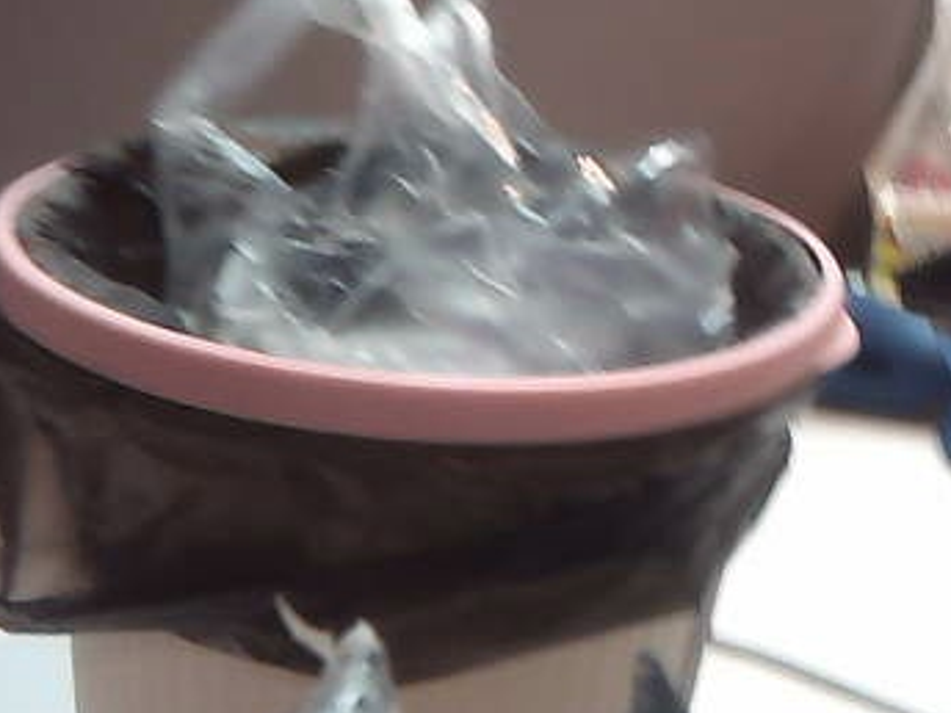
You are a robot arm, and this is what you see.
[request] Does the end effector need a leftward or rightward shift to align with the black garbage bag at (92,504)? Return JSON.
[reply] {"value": "left"}
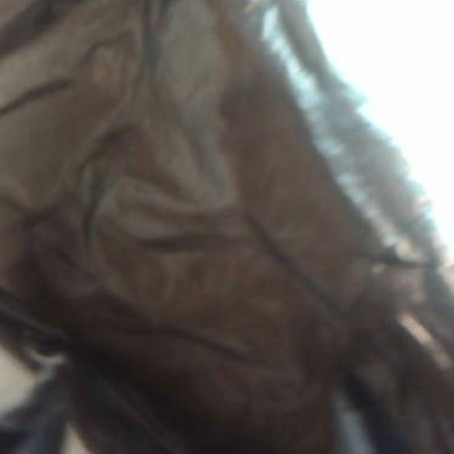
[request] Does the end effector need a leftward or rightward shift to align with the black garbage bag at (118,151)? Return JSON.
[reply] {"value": "left"}
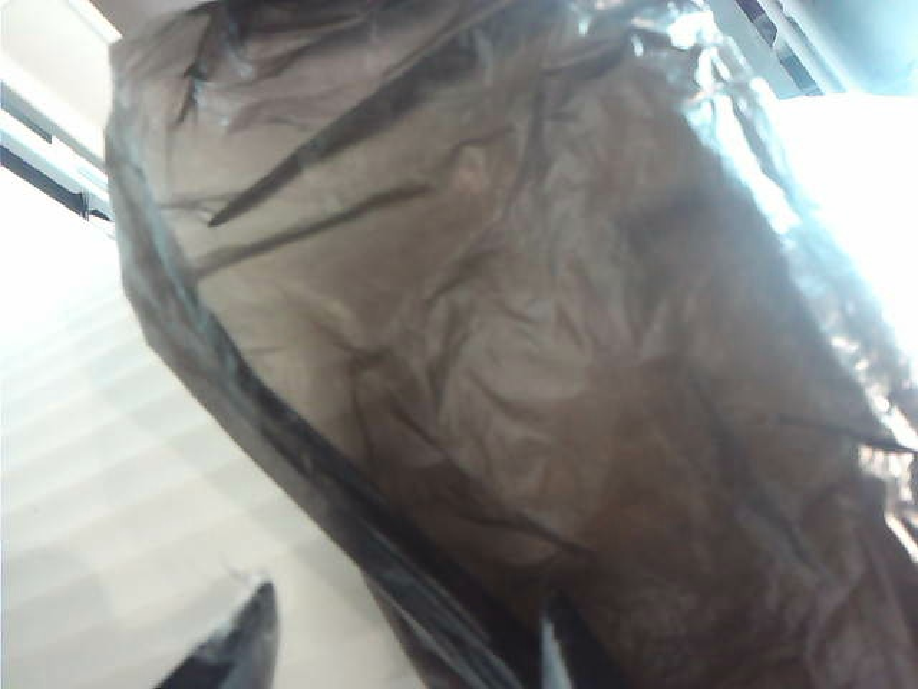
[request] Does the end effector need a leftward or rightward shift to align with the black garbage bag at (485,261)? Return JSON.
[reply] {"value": "right"}
